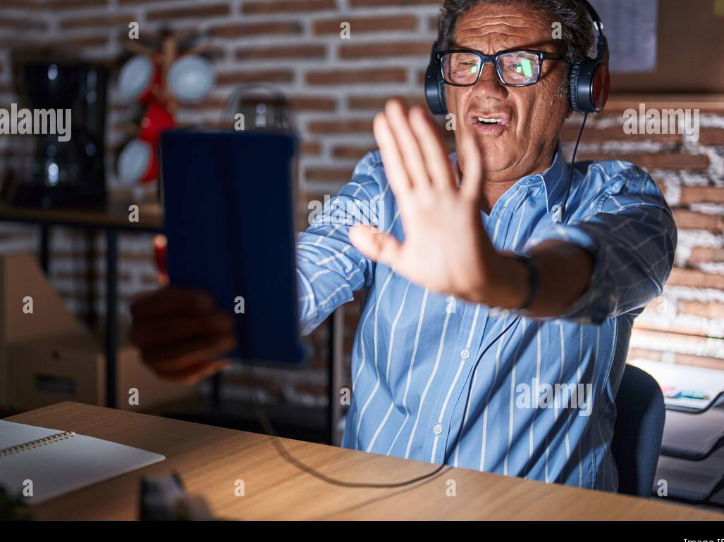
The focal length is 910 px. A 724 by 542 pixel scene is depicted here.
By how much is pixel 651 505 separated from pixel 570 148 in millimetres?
1725

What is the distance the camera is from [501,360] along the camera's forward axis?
141 cm

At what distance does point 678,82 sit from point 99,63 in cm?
203

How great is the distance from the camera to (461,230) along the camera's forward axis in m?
0.86

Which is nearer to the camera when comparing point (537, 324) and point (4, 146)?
point (537, 324)

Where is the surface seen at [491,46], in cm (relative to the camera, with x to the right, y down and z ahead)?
(22, -38, 153)

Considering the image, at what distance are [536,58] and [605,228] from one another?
17.9 inches

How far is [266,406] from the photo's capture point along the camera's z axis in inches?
125

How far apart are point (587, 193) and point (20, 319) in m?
2.09

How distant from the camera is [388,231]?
1567 mm

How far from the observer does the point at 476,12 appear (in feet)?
5.16

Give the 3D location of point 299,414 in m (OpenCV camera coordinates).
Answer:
(-0.21, 0.48, 3.04)

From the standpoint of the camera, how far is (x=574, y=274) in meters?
1.04

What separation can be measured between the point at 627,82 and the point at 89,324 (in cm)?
218

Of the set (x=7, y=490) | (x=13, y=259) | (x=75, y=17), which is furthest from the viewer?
(x=75, y=17)

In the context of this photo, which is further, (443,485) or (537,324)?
(537,324)

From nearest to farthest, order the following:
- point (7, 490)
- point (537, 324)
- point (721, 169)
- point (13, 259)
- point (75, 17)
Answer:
point (7, 490) → point (537, 324) → point (721, 169) → point (13, 259) → point (75, 17)

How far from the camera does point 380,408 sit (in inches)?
58.3

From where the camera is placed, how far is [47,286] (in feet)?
9.98

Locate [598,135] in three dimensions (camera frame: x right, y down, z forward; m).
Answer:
(0.66, -0.38, 2.54)

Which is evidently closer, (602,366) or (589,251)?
(589,251)

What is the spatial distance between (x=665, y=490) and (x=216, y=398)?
6.24ft

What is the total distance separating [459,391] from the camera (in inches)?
55.3
